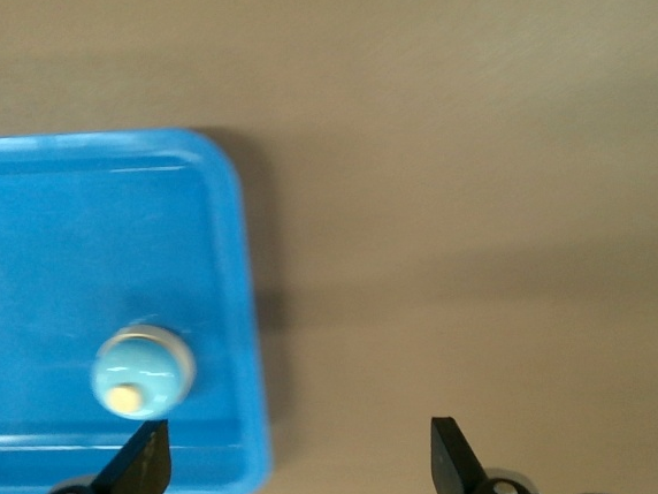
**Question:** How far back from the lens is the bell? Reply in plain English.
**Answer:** Roughly 286 millimeters from the viewpoint.

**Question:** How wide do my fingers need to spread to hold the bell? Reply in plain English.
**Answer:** I'd say 65 millimeters.

